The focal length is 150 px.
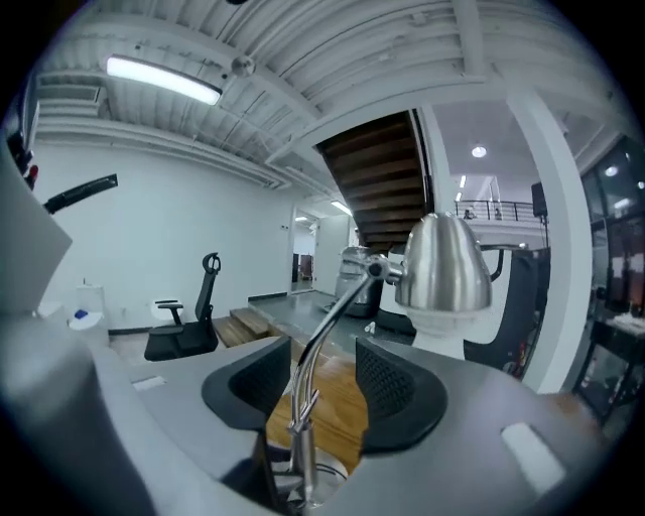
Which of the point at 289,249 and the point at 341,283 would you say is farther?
the point at 289,249

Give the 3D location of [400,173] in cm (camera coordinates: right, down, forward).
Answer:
(100.2, -112.0, 172.6)

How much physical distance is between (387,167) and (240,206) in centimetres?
234.5

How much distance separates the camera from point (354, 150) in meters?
1.726

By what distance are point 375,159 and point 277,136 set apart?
1377 millimetres

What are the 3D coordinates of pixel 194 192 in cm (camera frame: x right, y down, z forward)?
(-191.1, -97.4, 173.4)

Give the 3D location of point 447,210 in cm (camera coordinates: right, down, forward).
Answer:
(87.7, -34.8, 88.0)

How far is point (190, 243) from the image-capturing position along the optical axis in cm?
177.6

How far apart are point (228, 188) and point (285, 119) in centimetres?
140.0

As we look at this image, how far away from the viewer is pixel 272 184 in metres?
2.573

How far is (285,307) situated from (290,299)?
1.652 feet

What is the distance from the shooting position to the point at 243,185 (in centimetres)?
232.6

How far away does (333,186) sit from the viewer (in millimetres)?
2862

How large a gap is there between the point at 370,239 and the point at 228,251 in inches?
99.42

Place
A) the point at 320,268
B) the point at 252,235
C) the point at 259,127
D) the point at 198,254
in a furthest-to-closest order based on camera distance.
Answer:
1. the point at 320,268
2. the point at 252,235
3. the point at 198,254
4. the point at 259,127

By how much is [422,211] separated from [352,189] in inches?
44.41

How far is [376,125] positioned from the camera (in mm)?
1339

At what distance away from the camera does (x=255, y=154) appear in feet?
7.015

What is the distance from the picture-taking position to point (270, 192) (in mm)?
2752

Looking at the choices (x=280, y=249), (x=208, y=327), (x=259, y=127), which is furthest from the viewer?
(x=280, y=249)

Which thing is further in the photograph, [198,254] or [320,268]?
[320,268]

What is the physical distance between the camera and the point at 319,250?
3.672 metres
